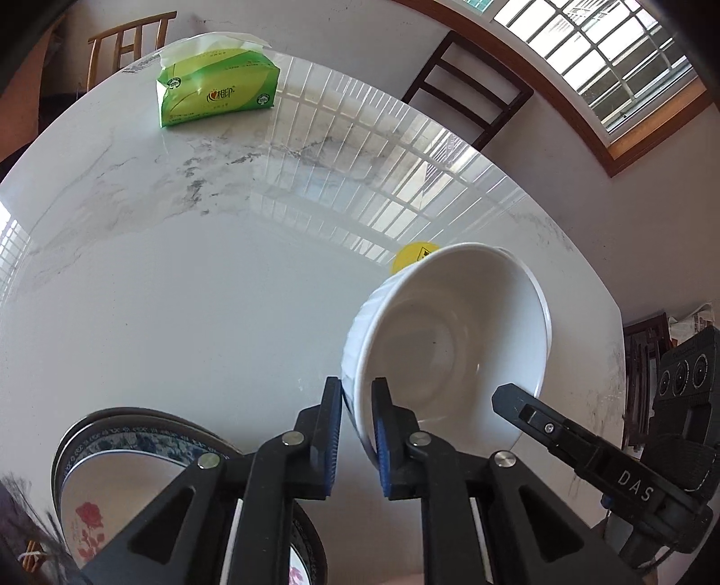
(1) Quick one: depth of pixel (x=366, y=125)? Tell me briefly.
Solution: About 29.7 centimeters from the camera.
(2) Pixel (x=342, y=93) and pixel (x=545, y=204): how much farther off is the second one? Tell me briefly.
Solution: Roughly 61.8 centimeters.
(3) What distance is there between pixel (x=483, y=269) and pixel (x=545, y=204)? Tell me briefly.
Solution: Close to 118.4 centimeters.
